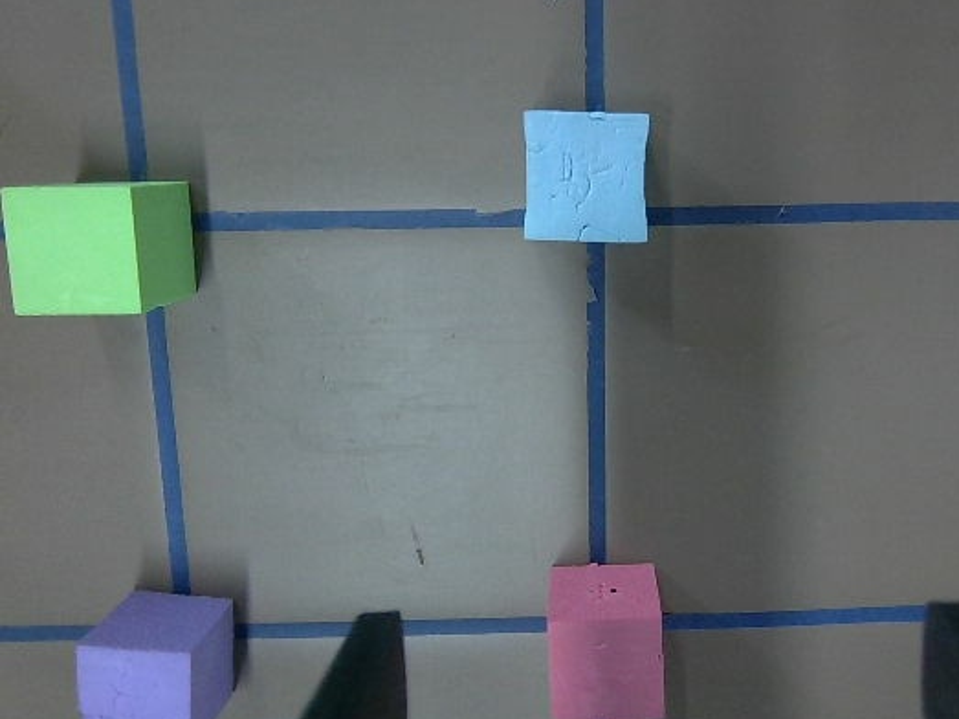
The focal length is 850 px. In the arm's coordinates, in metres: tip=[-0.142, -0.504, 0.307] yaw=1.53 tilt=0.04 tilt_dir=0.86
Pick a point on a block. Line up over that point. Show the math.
Block: at (96, 248)
Spot straight below the gripper: (602, 348)
Gap right in the image ≈ -0.234 m
Gap up in the image ≈ 0.065 m
Image right, in the arm's axes = (cos(yaw), sin(yaw)) = (cos(1.53), sin(1.53)) = (0.041, 0.999)
Image up, in the arm's axes = (-sin(yaw), cos(yaw)) = (-0.999, 0.041)
Move = gap right × image right + gap up × image up = -0.234 × (0.041, 0.999) + 0.065 × (-0.999, 0.041) = (-0.075, -0.231) m
Target = tip + move = (-0.142, -0.504) + (-0.075, -0.231) = (-0.217, -0.735) m
Distance to move = √((-0.075)² + (-0.231)²) = 0.243 m
Lined up to begin with (within 0.02 m)? 0.243 ≥ 0.02, so no
